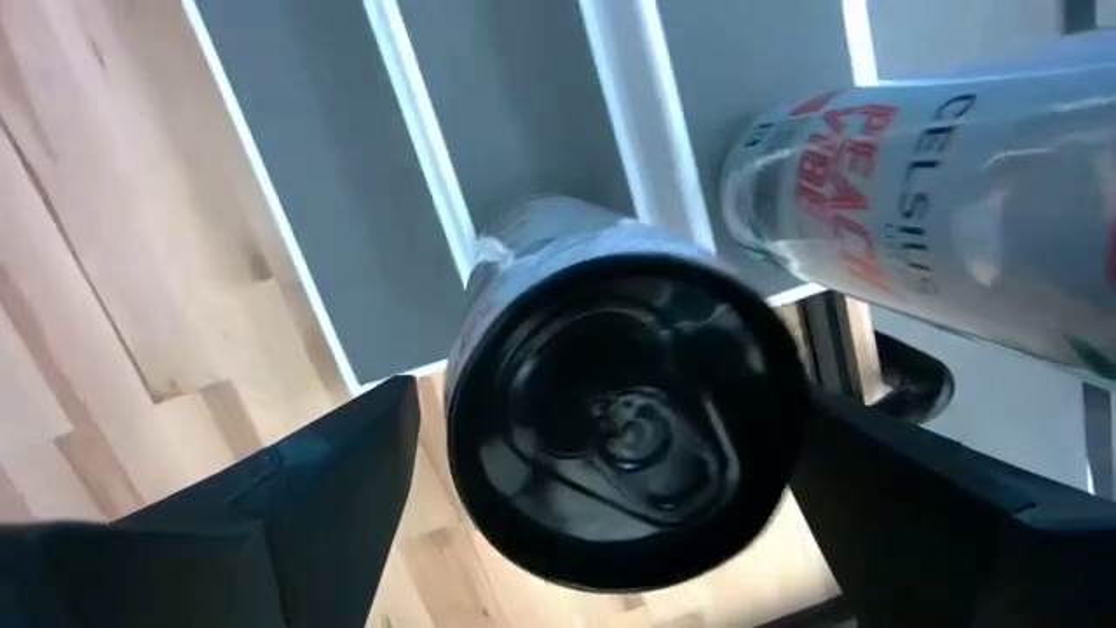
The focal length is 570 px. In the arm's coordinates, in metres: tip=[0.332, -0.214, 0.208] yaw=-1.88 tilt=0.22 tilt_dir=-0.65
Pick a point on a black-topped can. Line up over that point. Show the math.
Black-topped can: at (626, 419)
Where the gripper would land: (611, 407)
Offset right in the picture ~ 0.000 m
Offset up in the picture ~ 0.004 m
Picture right, in the arm's axes = (cos(yaw), sin(yaw)) = (cos(-1.88), sin(-1.88)) = (-0.304, -0.953)
Picture up, in the arm's axes = (-sin(yaw), cos(yaw)) = (0.953, -0.304)
Move = offset right * picture right + offset up * picture up = 0.000 * (-0.304, -0.953) + 0.004 * (0.953, -0.304) = (0.004, -0.001) m
Goal = tip + move = (0.332, -0.214) + (0.004, -0.001) = (0.336, -0.215) m
Distance to move = sqrt(0.004**2 + (-0.001)**2) = 0.004 m
Lined up already (within 0.02 m)? 0.004 < 0.02, so yes
